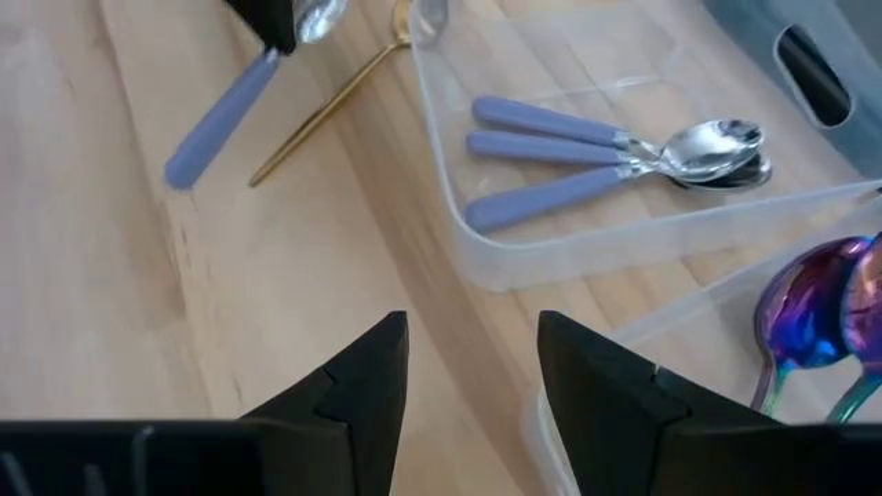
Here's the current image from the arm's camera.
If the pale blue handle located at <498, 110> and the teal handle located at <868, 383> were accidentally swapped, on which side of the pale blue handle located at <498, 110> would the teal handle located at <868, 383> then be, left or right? left
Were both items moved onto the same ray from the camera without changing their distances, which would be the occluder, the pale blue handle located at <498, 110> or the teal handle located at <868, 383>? the teal handle
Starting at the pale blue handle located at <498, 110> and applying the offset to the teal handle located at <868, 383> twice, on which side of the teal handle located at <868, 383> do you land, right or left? right
